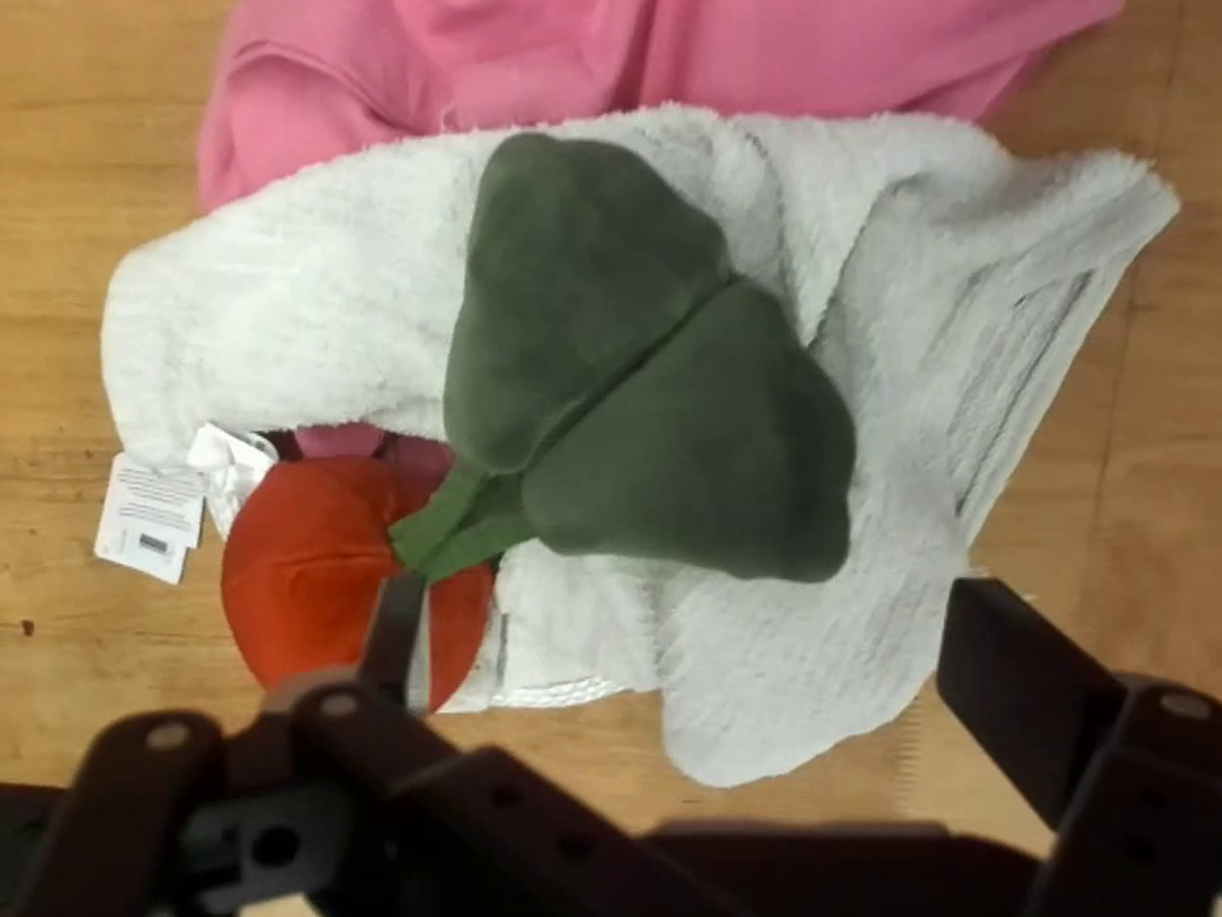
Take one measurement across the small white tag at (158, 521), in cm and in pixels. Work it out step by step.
Real size ≈ 3.6 cm
Endpoints: (103, 507), (199, 532)
Size in the image = sqrt((199 - 103)^2 + (532 - 507)^2) = 99 px
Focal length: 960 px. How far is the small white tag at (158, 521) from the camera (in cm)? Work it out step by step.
Depth = focal length * real size / size in the image = 960 * 3.6 / 99 = 34.9 cm
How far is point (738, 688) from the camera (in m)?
0.277
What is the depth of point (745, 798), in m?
0.339
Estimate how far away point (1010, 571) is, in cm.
30.3
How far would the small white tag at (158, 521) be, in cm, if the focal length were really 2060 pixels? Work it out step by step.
Depth = focal length * real size / size in the image = 2060 * 3.6 / 99 = 74.9 cm
